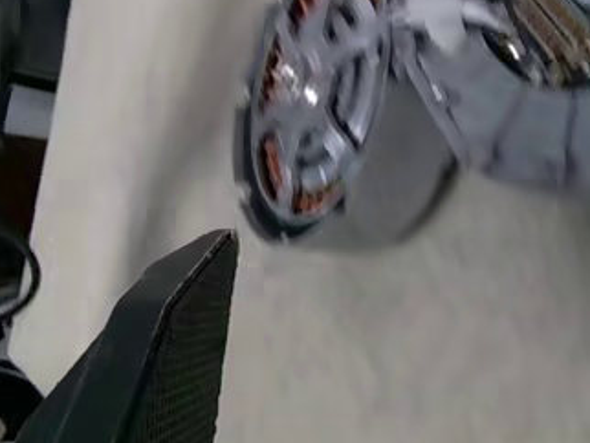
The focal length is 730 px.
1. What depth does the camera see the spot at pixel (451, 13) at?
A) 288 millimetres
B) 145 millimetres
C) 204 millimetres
B)
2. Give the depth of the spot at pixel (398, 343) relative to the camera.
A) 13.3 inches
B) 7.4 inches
B)
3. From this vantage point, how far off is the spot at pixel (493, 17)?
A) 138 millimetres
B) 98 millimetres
A)
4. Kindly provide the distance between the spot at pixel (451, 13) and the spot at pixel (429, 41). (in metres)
0.008 metres
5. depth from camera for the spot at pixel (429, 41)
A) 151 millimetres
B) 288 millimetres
A)
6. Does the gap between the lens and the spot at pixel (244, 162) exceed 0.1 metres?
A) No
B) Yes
B)
